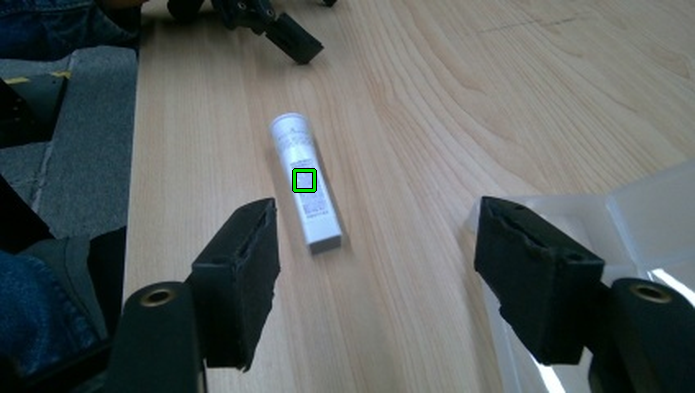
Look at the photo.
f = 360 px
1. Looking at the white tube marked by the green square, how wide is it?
0.8 inches
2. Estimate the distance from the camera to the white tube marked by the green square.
8.0 inches
